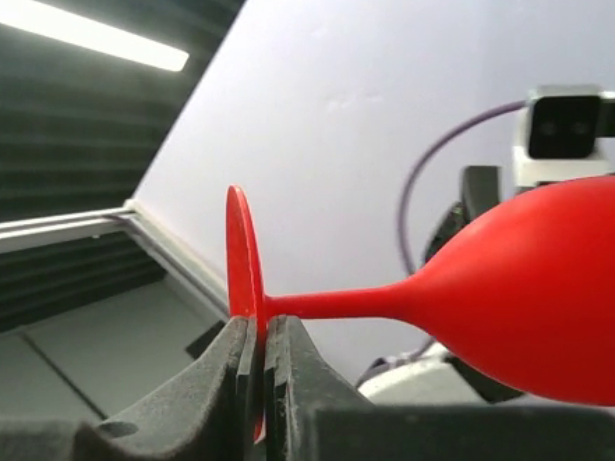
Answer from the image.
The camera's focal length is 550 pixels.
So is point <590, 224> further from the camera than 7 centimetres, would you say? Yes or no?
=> yes
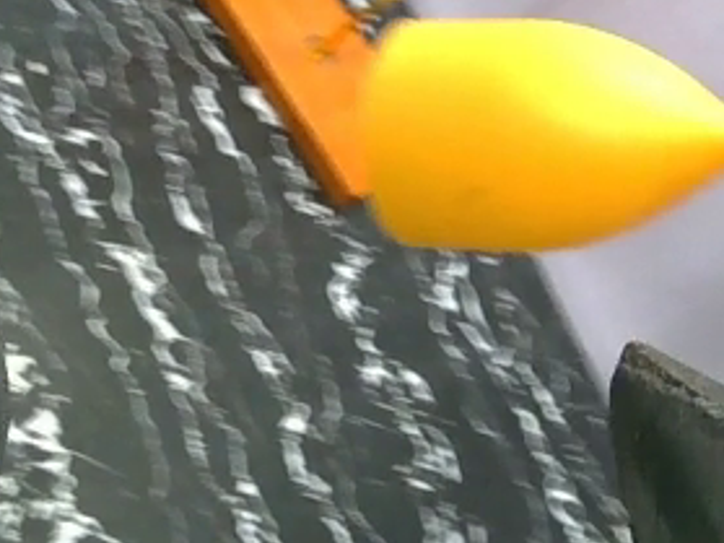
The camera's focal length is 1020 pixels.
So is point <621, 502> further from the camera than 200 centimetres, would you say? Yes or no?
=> no
